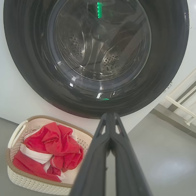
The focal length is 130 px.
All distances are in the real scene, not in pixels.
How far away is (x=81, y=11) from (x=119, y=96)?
29.1 cm

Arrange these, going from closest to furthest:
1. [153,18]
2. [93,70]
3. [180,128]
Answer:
[153,18] → [93,70] → [180,128]

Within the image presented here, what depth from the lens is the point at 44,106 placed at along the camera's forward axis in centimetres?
53.7

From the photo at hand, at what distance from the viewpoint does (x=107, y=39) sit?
1.411ft

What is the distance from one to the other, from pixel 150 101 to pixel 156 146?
2.849ft

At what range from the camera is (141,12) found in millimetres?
354

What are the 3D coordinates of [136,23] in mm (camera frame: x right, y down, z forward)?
(113, -216, 381)

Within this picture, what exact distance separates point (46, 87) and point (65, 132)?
0.182 metres

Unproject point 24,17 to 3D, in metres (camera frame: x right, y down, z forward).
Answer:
(-0.192, -0.210, 0.363)

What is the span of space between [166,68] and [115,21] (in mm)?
210

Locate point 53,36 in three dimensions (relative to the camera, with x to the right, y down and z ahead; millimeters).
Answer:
(-134, -186, 419)

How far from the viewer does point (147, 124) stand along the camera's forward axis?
1.317m

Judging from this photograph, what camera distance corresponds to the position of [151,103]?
1.581ft

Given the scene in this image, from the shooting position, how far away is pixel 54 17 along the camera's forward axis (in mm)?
385

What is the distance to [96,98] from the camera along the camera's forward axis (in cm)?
49.1

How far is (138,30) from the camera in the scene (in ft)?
1.287

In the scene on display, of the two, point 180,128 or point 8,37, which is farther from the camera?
point 180,128

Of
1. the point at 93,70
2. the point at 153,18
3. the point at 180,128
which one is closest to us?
the point at 153,18

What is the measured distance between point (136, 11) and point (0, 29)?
376 millimetres

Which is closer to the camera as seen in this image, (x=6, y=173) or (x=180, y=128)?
(x=6, y=173)

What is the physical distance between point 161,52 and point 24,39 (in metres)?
0.398

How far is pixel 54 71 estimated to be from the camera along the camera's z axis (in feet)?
1.529
